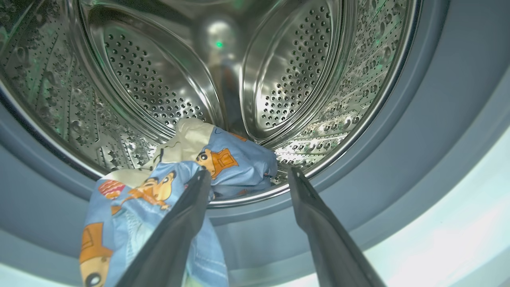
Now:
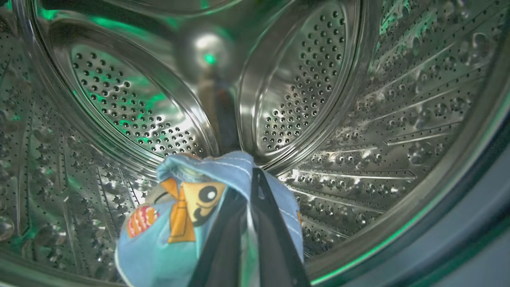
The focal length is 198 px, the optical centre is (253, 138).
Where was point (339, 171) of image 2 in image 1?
[326, 136]
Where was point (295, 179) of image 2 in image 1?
[289, 148]
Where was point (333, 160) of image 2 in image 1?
[321, 129]
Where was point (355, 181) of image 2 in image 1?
[338, 140]
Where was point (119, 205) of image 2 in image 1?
[140, 160]
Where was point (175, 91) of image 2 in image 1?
[190, 68]
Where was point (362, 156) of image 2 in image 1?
[344, 121]
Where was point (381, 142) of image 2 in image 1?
[358, 107]
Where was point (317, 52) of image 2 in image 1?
[308, 40]
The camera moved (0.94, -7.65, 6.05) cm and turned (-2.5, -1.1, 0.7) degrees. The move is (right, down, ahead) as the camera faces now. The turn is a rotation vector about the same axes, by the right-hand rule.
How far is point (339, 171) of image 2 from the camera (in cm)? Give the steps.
In image 1: (326, 136)
Lens distortion: small
With the camera's turn undone = (326, 136) rotated by (2.5, 1.1, -0.7) degrees = (330, 126)
Disparity in y = 126 - 171 = -45 px
Pixels from centre = 126 - 138 = -12 px
Depth = (focal length * move down - pixels from centre * move ahead) / disparity = (198 * (-7.65) - (-12) * 6.05) / (-45) = (-1514.7 - (-72.6)) / (-45) = -1442.1 / (-45) = 32.0 cm
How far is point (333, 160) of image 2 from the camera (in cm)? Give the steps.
In image 1: (321, 129)
Lens distortion: small
With the camera's turn undone = (321, 129) rotated by (2.5, 1.1, -0.7) degrees = (325, 119)
Disparity in y = 119 - 160 = -41 px
Pixels from centre = 119 - 138 = -19 px
Depth = (focal length * move down - pixels from centre * move ahead) / disparity = (198 * (-7.65) - (-19) * 6.05) / (-41) = (-1514.7 - (-114.95)) / (-41) = -1399.75 / (-41) = 34.1 cm
